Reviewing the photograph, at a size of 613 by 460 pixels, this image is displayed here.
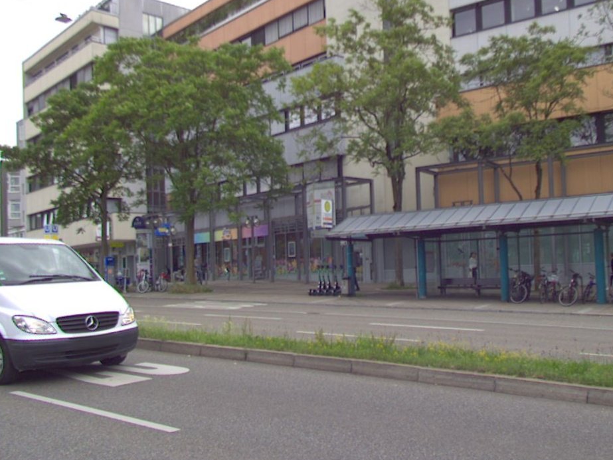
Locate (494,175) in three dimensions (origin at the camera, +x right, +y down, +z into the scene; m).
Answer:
(9.70, -2.73, 34.08)

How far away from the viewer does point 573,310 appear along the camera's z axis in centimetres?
2066

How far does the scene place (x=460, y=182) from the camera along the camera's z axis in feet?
116

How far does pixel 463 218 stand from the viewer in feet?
79.4

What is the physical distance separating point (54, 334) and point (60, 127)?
1130 inches

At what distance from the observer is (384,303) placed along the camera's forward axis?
25.2 m

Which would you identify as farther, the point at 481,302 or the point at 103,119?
the point at 103,119

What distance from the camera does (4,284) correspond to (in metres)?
9.14

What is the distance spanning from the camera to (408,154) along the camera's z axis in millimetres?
32233

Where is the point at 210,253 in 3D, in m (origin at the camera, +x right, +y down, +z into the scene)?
(-6.66, 1.62, 46.21)

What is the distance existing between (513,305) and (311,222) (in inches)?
642

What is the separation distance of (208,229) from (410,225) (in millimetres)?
28472

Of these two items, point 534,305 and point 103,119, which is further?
point 103,119

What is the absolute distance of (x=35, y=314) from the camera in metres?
8.79

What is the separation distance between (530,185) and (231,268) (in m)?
23.4

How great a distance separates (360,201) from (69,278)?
30.7 metres

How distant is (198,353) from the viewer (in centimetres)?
1014

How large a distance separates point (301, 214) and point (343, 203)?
22.6ft

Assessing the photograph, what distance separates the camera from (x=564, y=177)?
105ft

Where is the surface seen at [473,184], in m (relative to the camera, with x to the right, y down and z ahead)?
(8.82, -2.32, 34.89)

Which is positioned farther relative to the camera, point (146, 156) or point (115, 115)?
point (146, 156)

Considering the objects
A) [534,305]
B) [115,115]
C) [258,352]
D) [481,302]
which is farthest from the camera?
[115,115]

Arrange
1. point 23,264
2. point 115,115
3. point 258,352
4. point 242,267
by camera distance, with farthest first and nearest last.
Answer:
point 242,267
point 115,115
point 23,264
point 258,352
